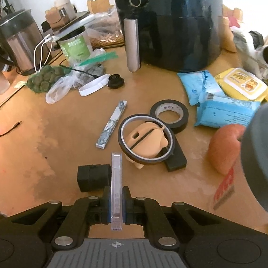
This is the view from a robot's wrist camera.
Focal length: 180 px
Q: Work out how far the black cylinder located at (94,178) is from the camera's viewpoint.
A: roughly 239 millimeters
Q: Say the depth of the marbled bar located at (112,123).
A: roughly 334 millimeters
Q: The green tub located at (76,47) vs the black air fryer located at (168,24): is the first one nearer the camera? Return a boolean.
A: false
Q: which one is more distant the black tape roll located at (169,113) or the kettle located at (18,48)
A: the kettle
Q: Could you work out the distance between the kettle located at (18,48) and the marbled bar located at (112,123)?
A: roughly 522 millimeters
Q: Which is farther out, the spot at pixel (177,17) or the apple located at (224,147)?
A: the spot at pixel (177,17)
Q: Next: depth of the spot at pixel (168,199) minus depth of the spot at pixel (137,211).
A: roughly 156 millimeters
Q: Find the distance between the spot at pixel (67,123) and the camera.
A: roughly 370 millimeters
